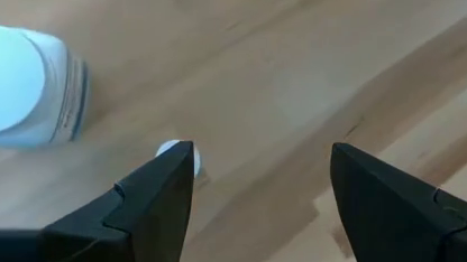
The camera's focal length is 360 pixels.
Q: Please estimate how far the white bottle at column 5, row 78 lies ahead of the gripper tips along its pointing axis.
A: ~1.0 inches
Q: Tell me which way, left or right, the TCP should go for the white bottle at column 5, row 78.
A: Left
